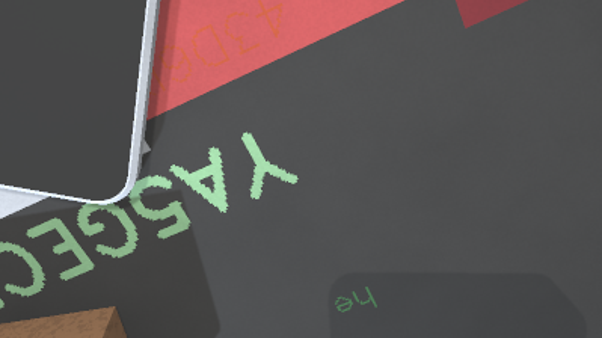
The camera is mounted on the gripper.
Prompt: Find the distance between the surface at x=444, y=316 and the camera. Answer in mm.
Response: 187mm

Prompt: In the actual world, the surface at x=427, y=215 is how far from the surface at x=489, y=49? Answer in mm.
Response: 51mm

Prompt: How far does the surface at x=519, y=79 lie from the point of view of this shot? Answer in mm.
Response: 153mm

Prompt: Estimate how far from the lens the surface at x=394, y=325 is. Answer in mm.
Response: 188mm

